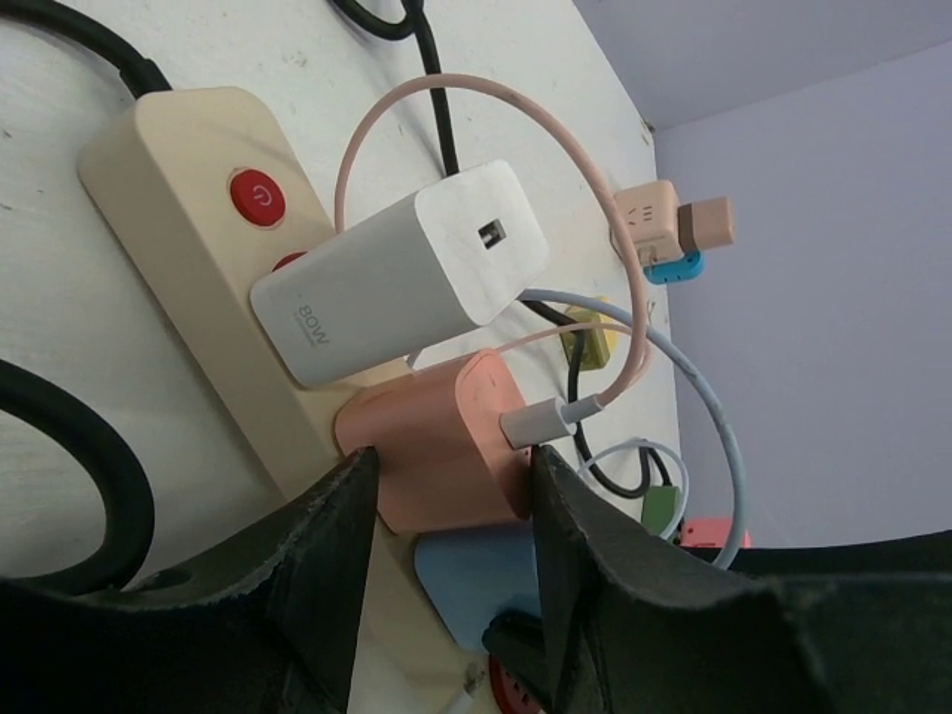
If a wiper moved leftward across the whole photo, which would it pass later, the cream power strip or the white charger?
The cream power strip.

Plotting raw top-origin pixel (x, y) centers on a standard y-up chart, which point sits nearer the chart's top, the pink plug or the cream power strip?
The pink plug.

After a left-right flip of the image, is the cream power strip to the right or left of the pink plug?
Right.

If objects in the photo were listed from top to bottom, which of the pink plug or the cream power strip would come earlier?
The cream power strip.

